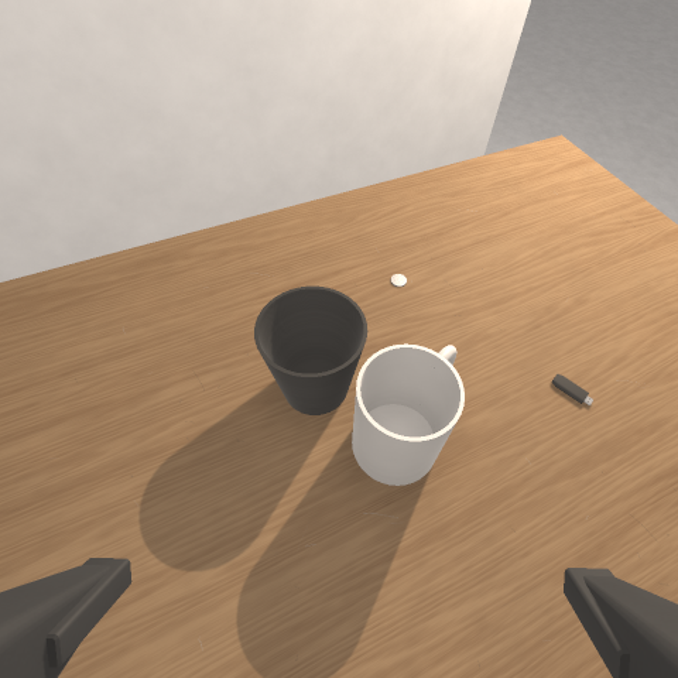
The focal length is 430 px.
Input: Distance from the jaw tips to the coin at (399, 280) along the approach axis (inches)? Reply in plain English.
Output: The axial distance from the jaws to the coin at (399, 280) is 16.3 in.
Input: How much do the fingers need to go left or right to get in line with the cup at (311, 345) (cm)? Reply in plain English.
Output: Measured left/right from the fingertips, the cup at (311, 345) sits 6.2 cm to the left.
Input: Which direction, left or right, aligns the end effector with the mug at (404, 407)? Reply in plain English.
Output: Measured against the claw, the mug at (404, 407) lies right.
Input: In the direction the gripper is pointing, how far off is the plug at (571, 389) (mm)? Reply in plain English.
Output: Along the gripper's pointing direction, the plug at (571, 389) lies ahead of the fingertips by 330 mm.
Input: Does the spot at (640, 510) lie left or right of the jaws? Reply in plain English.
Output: Measured against the claw, the spot at (640, 510) lies right.
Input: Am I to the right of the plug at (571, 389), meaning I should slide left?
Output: no
